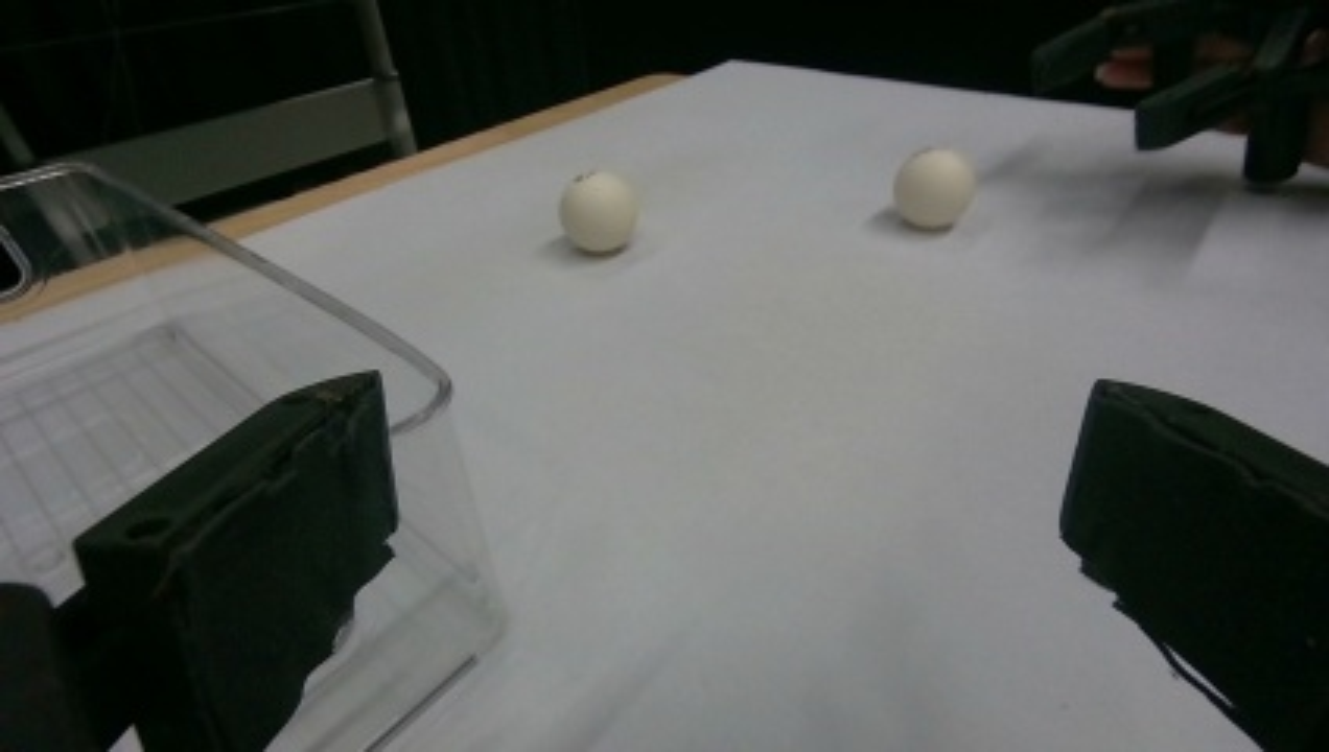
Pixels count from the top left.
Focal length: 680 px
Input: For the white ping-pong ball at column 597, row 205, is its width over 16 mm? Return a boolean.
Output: True
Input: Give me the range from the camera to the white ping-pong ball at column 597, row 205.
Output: 334 mm
